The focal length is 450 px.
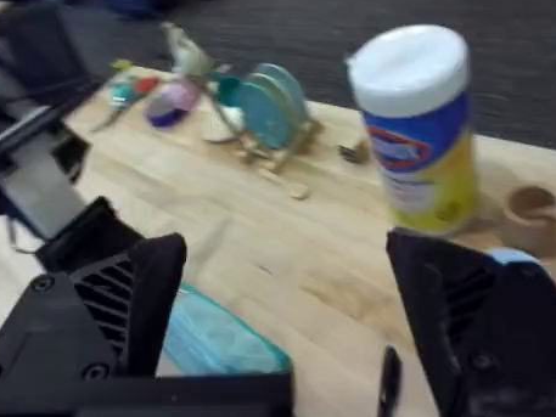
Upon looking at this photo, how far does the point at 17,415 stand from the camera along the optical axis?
98mm

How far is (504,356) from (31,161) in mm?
462

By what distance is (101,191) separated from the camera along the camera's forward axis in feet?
2.80

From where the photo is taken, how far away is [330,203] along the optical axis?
61.9cm

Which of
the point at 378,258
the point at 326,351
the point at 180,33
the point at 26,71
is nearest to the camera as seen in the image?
the point at 26,71

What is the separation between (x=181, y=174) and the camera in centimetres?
79.5

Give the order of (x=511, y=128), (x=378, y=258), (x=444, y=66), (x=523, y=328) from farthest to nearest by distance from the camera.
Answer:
1. (x=511, y=128)
2. (x=378, y=258)
3. (x=444, y=66)
4. (x=523, y=328)

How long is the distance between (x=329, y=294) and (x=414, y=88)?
25.8 cm

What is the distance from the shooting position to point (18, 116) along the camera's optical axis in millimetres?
416

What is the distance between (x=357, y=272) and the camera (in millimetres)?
531

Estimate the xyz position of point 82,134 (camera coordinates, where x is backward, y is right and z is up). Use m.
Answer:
(-1.043, -0.457, 0.174)

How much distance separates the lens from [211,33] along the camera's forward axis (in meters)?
3.26

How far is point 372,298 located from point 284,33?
2.65 meters

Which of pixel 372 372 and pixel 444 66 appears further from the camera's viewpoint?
pixel 372 372

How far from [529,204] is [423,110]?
0.17 meters

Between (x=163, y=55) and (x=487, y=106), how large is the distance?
7.194 ft

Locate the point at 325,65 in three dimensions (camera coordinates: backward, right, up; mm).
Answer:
(-2432, 260, 788)

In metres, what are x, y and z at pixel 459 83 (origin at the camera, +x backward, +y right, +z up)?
(-0.390, 0.160, 0.111)

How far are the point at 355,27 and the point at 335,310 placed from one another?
7.950 feet

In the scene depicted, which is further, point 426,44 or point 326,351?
point 326,351

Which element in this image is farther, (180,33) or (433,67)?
(180,33)

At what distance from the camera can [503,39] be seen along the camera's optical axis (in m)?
2.03

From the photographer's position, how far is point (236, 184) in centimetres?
72.1
